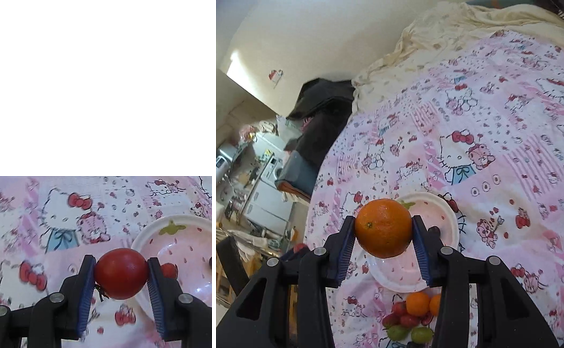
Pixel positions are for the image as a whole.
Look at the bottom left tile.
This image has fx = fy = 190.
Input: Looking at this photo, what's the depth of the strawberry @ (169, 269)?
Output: 25.6 centimetres
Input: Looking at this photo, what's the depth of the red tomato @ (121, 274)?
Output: 11.0 centimetres
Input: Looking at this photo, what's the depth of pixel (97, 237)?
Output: 28.6 centimetres
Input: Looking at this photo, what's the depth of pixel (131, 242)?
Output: 28.7 centimetres
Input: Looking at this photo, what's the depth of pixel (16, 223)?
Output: 28.1 centimetres
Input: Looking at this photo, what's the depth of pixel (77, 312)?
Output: 8.1 centimetres
